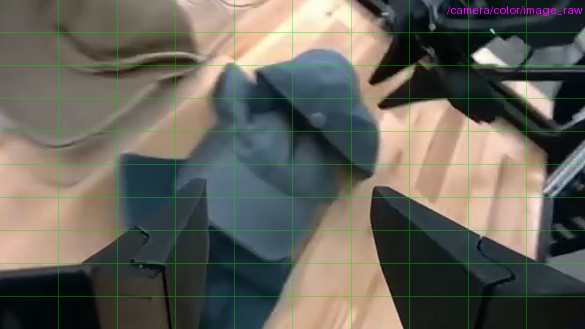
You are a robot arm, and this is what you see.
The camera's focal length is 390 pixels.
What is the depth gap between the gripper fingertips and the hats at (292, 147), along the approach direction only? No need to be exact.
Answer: 0.33 m
